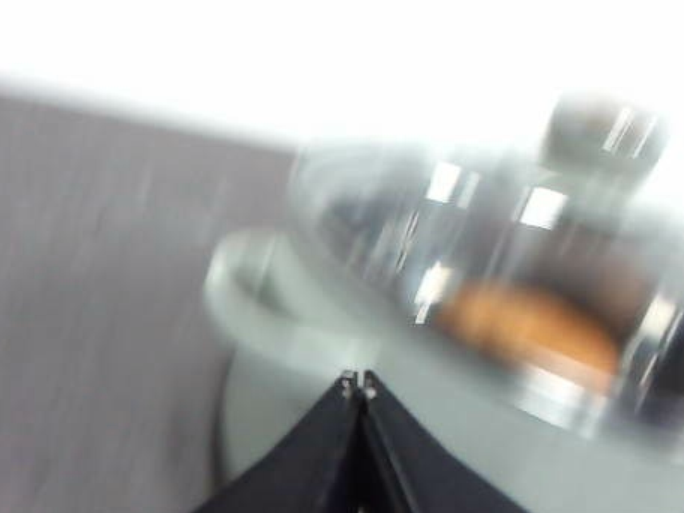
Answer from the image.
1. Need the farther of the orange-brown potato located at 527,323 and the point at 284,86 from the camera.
The point at 284,86.
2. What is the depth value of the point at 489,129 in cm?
Approx. 84.0 centimeters.
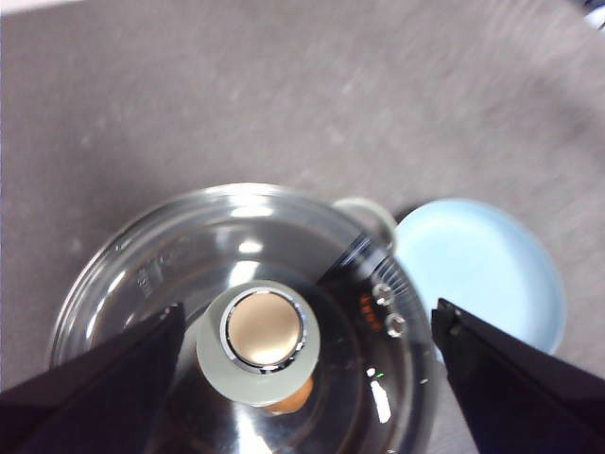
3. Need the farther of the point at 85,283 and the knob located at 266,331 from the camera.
The point at 85,283.
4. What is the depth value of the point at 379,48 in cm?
Approx. 62.4 centimeters.
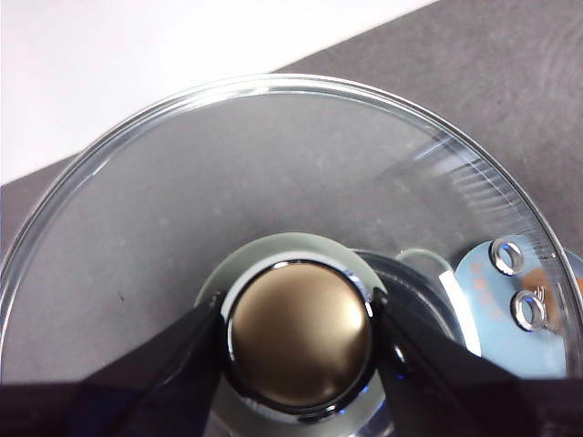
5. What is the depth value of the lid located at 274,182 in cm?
Approx. 59.4 centimeters.
